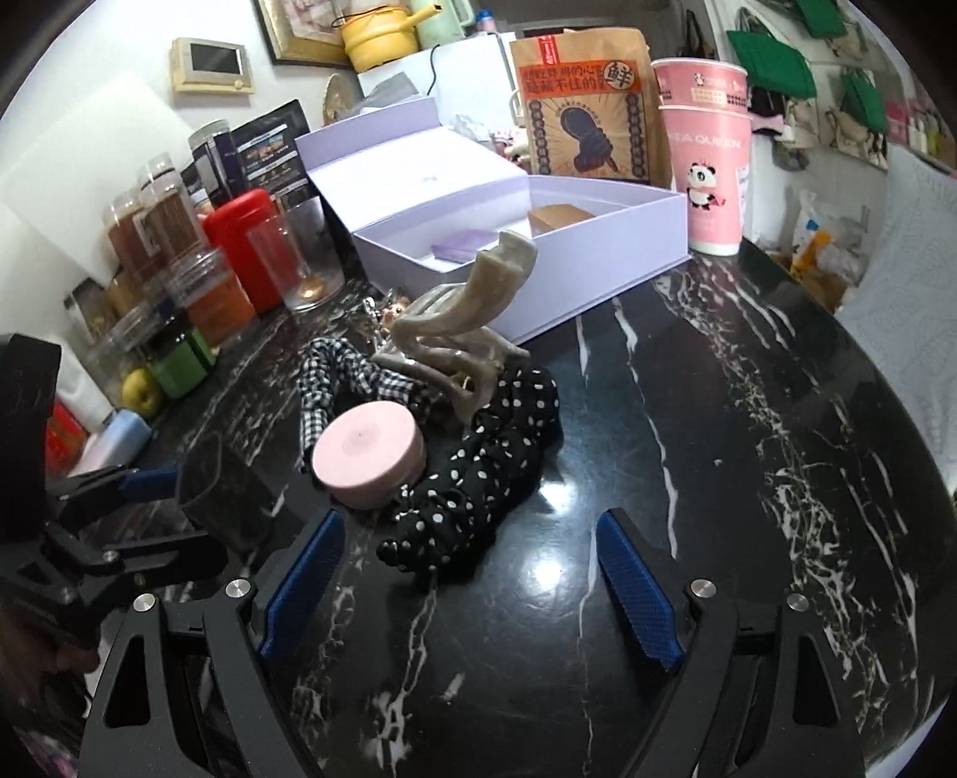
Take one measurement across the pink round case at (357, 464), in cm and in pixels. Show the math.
Real size ≈ 4.8 cm
Endpoints: (326, 490), (414, 418)
Size in pixels = sqrt((414 - 326)^2 + (490 - 418)^2) = 114 px
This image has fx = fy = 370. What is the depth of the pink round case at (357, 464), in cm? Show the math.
Distance = focal length * real size / size in pixels = 370 * 4.8 / 114 = 15.6 cm
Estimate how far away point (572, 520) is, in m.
0.13
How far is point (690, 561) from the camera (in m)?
0.10
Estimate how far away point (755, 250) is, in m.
0.25
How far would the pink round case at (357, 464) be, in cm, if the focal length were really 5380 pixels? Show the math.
Distance = focal length * real size / size in pixels = 5380 * 4.8 / 114 = 226.5 cm
